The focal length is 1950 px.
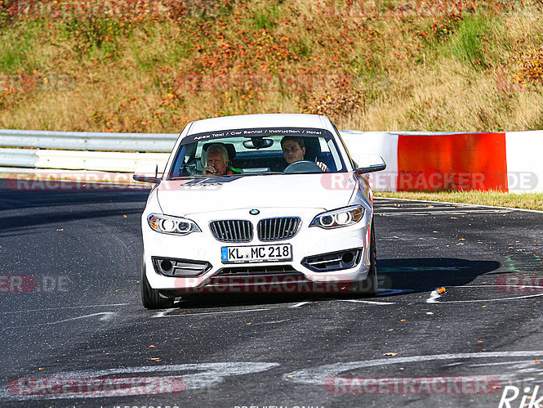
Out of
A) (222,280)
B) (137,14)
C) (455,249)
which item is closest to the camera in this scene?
(222,280)

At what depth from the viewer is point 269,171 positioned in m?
17.8

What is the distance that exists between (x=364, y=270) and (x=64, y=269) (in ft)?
23.3

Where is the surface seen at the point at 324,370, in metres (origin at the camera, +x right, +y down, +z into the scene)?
(0.31, 0.99, 11.59)

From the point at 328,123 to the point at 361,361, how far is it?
7.54 metres

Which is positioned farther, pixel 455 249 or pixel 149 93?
pixel 149 93

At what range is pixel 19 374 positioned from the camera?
41.1 ft

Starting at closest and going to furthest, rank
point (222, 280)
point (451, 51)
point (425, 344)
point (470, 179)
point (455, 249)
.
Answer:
point (425, 344), point (222, 280), point (455, 249), point (470, 179), point (451, 51)

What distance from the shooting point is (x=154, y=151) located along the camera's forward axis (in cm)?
4976

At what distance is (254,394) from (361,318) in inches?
167

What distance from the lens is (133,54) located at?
75.7m

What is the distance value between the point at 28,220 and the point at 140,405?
22.3m

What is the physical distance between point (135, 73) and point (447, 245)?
2015 inches

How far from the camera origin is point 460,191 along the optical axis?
36175mm

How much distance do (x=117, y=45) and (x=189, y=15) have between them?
3.07m

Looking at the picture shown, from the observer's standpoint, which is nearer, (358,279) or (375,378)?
(375,378)

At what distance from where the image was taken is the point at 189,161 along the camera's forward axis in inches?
728

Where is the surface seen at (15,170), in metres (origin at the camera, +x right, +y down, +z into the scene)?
(-7.07, -0.92, 53.90)

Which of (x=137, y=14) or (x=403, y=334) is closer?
(x=403, y=334)

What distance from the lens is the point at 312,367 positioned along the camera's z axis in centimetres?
1181

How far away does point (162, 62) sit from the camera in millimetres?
73945

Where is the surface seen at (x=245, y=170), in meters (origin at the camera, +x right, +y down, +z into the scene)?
(-0.24, -0.31, 17.95)

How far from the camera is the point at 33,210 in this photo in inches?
1398
